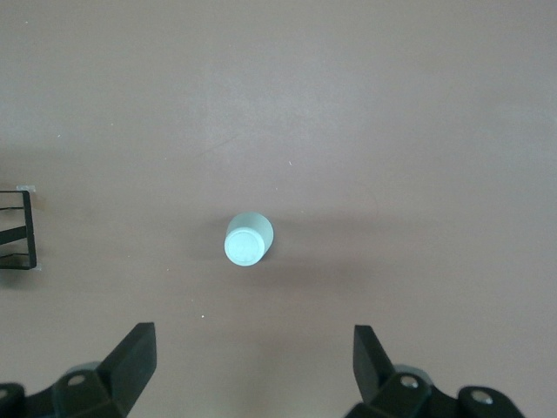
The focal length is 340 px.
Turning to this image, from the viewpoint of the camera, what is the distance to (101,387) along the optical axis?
0.351ft

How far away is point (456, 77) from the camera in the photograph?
0.510 meters

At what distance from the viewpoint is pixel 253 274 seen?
0.564 meters

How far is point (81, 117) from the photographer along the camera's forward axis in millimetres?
528

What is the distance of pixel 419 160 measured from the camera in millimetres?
530

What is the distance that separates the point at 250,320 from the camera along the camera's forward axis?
0.577 m

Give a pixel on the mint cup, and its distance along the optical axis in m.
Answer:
(247,240), 0.470 m

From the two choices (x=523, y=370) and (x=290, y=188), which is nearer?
(x=290, y=188)

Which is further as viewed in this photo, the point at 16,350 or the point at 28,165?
the point at 16,350

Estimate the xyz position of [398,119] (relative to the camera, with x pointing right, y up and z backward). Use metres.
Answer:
(0.182, 0.141, -0.521)

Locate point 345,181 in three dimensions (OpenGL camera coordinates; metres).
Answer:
(0.102, 0.046, -0.537)

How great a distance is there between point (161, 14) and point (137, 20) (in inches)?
1.51

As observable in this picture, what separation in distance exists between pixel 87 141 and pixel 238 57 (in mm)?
274

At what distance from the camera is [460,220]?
544 mm

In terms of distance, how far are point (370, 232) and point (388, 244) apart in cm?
3.6

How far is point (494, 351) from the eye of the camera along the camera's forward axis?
1.899ft

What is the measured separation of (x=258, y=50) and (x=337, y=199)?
26.0 cm
